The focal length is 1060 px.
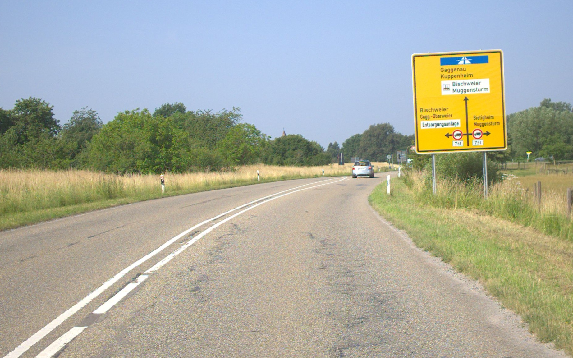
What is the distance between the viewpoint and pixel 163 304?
11.2 meters

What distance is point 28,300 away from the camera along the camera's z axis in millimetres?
11406

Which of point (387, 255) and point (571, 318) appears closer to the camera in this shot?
point (571, 318)

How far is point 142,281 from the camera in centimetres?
1306

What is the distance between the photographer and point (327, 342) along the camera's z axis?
28.8 ft

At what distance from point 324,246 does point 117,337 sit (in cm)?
944

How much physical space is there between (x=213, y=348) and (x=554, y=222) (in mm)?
19856

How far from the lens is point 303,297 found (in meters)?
11.6

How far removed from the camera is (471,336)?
8.98 m

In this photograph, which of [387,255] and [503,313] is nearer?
[503,313]

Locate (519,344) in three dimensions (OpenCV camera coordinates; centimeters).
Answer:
(189, 134, 866)

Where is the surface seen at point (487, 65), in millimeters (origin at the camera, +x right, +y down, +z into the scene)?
(6840, -3841, 36324)

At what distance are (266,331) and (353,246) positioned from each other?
907cm

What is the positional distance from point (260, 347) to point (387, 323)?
74.3 inches

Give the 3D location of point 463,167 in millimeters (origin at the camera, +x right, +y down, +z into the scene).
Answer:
(6532, -442, 39237)

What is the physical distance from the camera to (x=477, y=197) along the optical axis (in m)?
34.4

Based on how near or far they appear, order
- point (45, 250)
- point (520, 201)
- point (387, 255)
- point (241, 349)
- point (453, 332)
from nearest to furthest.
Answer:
point (241, 349) → point (453, 332) → point (387, 255) → point (45, 250) → point (520, 201)

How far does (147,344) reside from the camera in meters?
8.80

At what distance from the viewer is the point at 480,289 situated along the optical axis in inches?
477

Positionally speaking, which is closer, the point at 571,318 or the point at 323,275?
the point at 571,318

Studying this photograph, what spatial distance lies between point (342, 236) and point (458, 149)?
16353 mm

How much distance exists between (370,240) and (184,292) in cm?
822

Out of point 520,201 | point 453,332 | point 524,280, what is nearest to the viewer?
point 453,332
